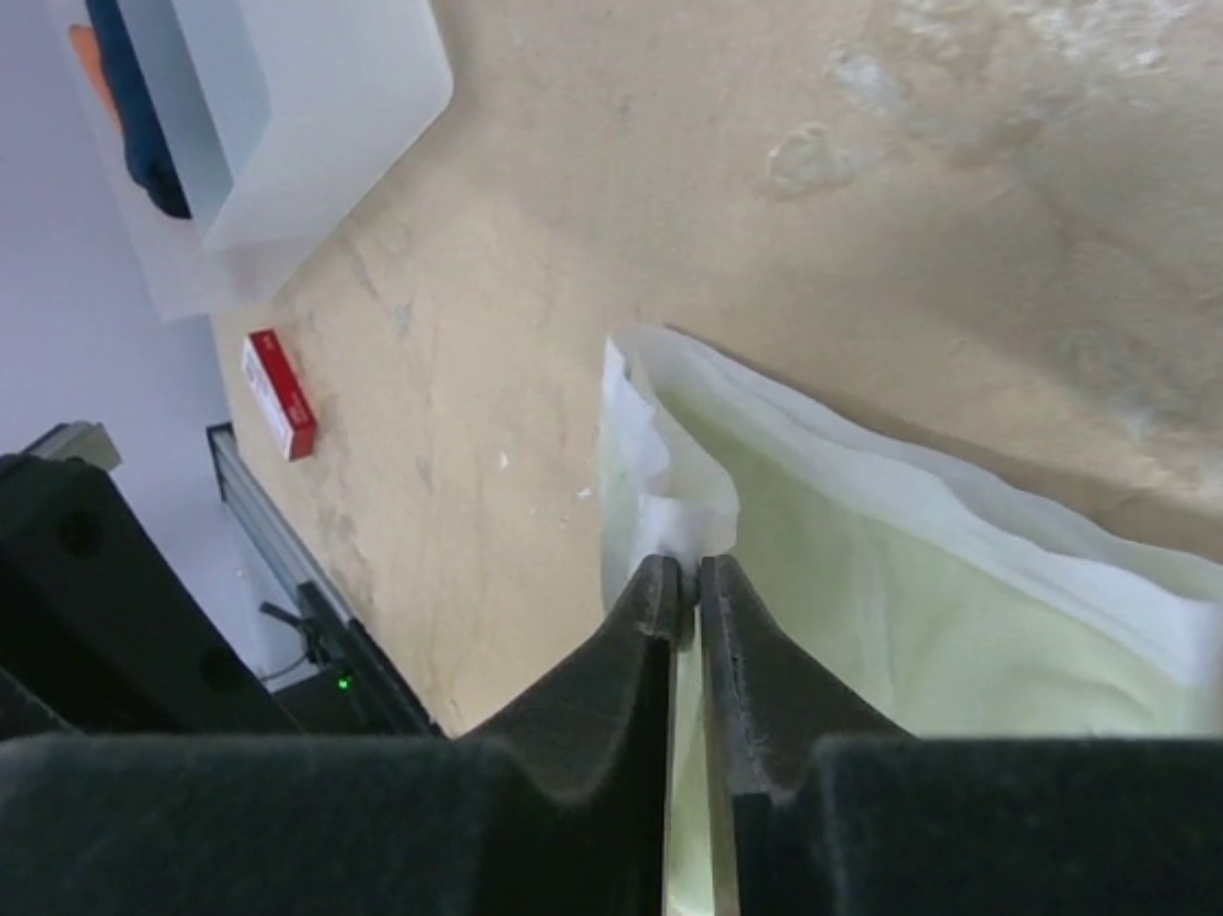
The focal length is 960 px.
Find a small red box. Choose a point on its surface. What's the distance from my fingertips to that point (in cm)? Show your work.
Where the fingertips would meet: pixel (689, 571), depth ≈ 15.0 cm
Small red box: pixel (266, 358), depth ≈ 53.5 cm
Ahead = object depth - fingertip depth = 53.5 - 15.0 = 38.5 cm
Right of the fingertips ≈ -24.3 cm
Down from the fingertips ≈ -8.1 cm
Straight-line distance = √(ahead² + right² + down²) = √(38.5² + (-24.3)² + (-8.1)²) = 46.2 cm
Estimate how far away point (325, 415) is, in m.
0.514
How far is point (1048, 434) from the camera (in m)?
0.173
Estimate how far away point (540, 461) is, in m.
0.333
